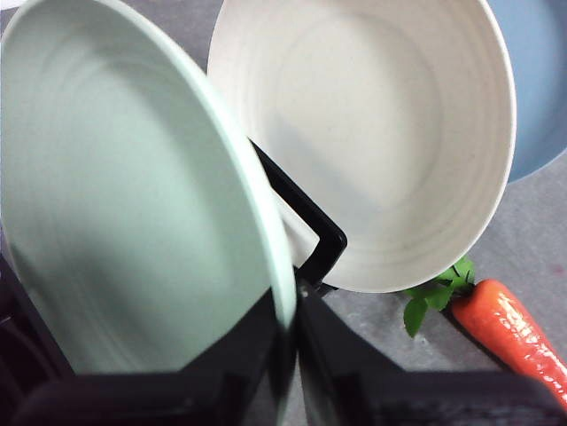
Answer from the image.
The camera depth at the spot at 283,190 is 25 centimeters.
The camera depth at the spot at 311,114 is 26 centimeters.
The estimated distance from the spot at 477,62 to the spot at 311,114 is 11 centimeters.
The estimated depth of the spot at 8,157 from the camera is 20 centimeters.
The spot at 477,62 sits 17 centimeters from the camera.
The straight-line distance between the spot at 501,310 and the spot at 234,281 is 21 centimeters.
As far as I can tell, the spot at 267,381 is 9 centimeters from the camera.
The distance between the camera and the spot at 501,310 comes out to 27 centimeters.
